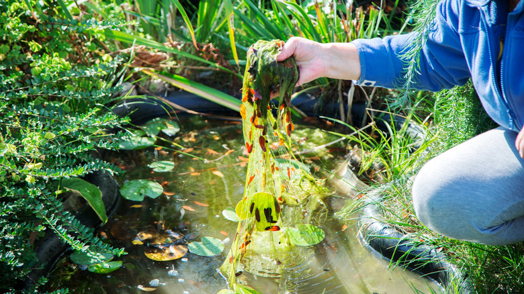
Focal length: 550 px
(1) I'd like the distance from the camera to the clump of green algae.
Solution: 1.28 m
(2) How far does pixel <453, 203> lie from the point of view of this shot?
Solution: 1.06 m
(3) What's the z-distance of pixel <265, 82> from the camera?
Solution: 1.21 m
(4) Quick one: depth of pixel <348, 188>?
Solution: 1.63 m
